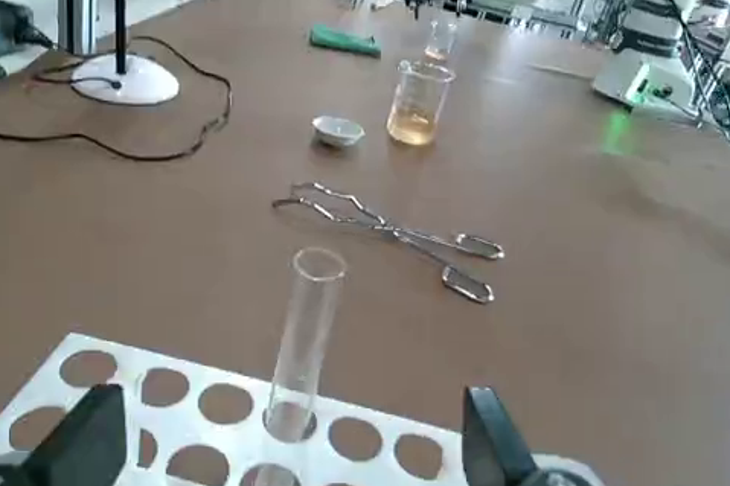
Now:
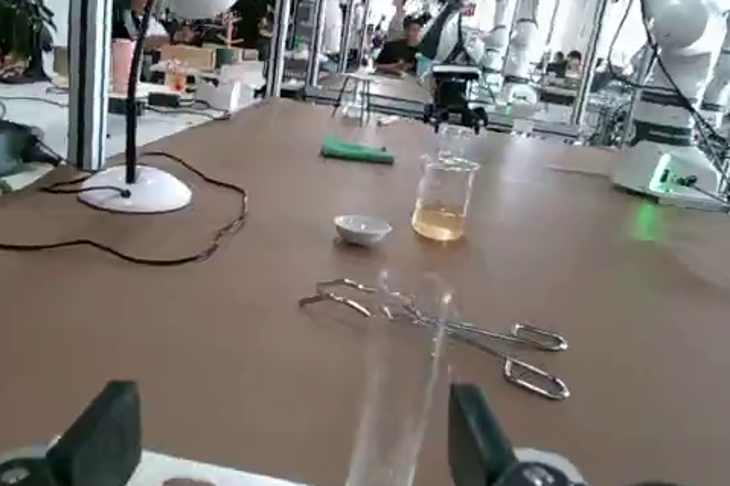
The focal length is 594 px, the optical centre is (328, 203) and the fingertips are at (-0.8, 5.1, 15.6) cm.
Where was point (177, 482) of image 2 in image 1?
[157, 370]
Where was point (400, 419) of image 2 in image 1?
[314, 326]
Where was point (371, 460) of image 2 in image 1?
[291, 359]
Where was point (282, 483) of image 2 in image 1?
[235, 375]
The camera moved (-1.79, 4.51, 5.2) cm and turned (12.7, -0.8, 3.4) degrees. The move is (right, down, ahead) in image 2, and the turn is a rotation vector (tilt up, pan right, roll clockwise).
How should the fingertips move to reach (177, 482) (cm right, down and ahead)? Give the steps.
In image 1: (157, 370)
Lens distortion: small
Corrected for the turn = (157, 370) rotated by (-12.7, 0.8, -3.4) degrees = (165, 534)
Shift in y = 534 - 482 = 52 px
Pixels from centre = 534 - 203 = 331 px
Depth = (focal length × move down - pixels from centre × move ahead) / shift = (594 × 4.51 - 331 × 5.2) / 52 = (2678.94 - 1721.2) / 52 = 957.74 / 52 = 18.4 cm
Right of the camera = (x - centre x) × depth / focal length = (177 - 328) × 18.4 / 594 = -4.7 cm
Down from the camera = (y - centre y) × depth / focal length = (482 - 203) × 18.4 / 594 = 8.6 cm
From the fingertips = (right, down, depth) - fingertips = (-4.7, 8.6, 18.4) - (-0.8, 5.1, 15.6) = (-3.9, 3.5, 2.8) cm
Would closing now pinch that exact spot? no
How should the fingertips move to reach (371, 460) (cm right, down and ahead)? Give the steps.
In image 1: (291, 359)
Lens distortion: small
Corrected for the turn = (291, 359) rotated by (-12.7, 0.8, -3.4) degrees = (311, 513)
Shift in x = 311 - 371 = -60 px
Pixels from centre = 311 - 328 = -17 px
Depth = (focal length × move right - pixels from centre × move ahead) / shift = (594 × (-1.79) - (-17) × 5.2) / (-60) = (-1063.26 - (-88.4)) / (-60) = -974.86 / (-60) = 16.2 cm
Right of the camera = (x - centre x) × depth / focal length = (371 - 328) × 16.2 / 594 = 1.2 cm
Down from the camera = (y - centre y) × depth / focal length = (460 - 203) × 16.2 / 594 = 7.0 cm
From the fingertips = (right, down, depth) - fingertips = (1.2, 7.0, 16.2) - (-0.8, 5.1, 15.6) = (2.0, 1.9, 0.6) cm
Would closing now pinch that exact spot? no
